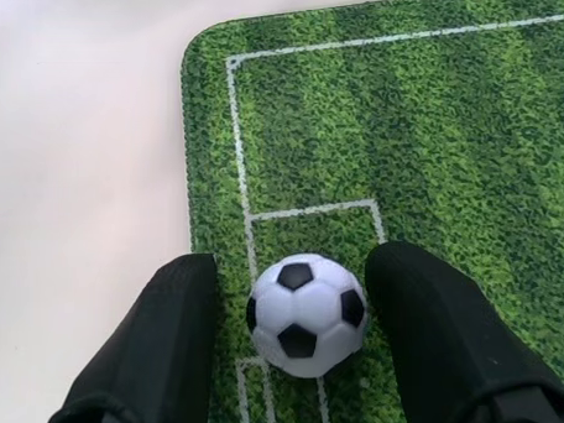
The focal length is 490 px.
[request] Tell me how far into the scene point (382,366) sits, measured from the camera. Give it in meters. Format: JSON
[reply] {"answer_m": 0.095}
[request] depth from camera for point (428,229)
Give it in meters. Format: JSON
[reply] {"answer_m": 0.109}
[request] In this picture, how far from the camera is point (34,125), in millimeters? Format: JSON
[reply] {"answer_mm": 127}
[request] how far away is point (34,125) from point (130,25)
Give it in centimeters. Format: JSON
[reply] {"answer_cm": 4.0}
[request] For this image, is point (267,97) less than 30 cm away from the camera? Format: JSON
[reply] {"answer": true}
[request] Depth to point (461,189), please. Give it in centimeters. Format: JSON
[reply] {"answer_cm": 11.3}
